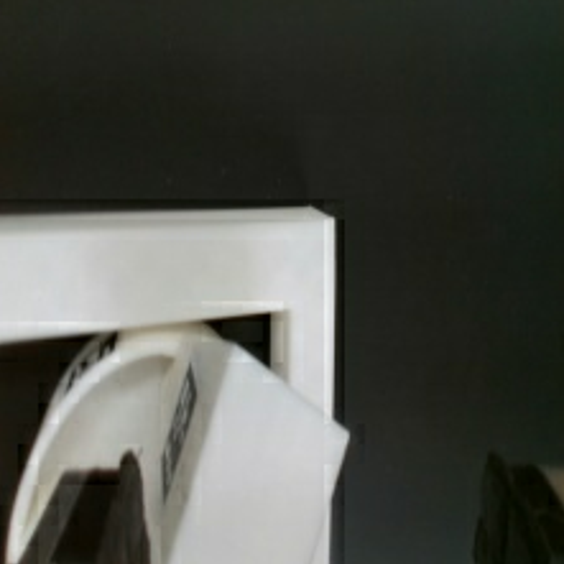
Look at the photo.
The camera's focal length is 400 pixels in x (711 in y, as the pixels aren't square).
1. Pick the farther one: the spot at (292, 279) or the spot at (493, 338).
the spot at (493, 338)
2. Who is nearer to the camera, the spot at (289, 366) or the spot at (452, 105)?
the spot at (289, 366)
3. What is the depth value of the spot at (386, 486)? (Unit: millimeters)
~223 mm
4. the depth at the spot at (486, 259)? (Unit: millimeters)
~226 mm
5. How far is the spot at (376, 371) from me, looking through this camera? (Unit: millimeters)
~213 mm
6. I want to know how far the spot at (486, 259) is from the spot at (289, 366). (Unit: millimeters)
~129 mm
